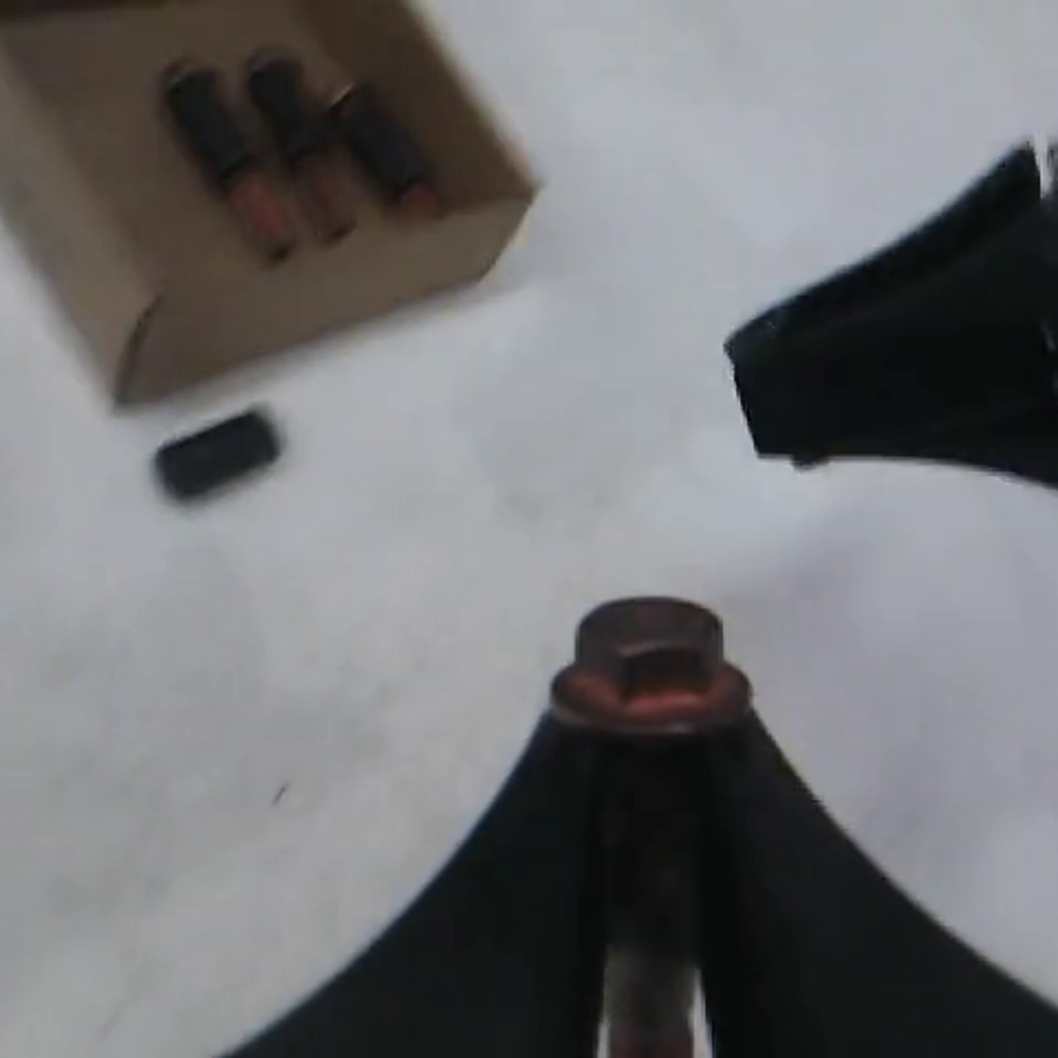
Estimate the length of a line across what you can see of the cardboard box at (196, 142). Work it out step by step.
Actual size: about 18.1 cm
Endpoints: (5, 213), (441, 52)
Apparent size = sqrt((441 - 5)^2 + (213 - 52)^2) = 465 px
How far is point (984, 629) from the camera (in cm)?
57.0
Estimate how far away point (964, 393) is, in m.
0.255
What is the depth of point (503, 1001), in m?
0.066
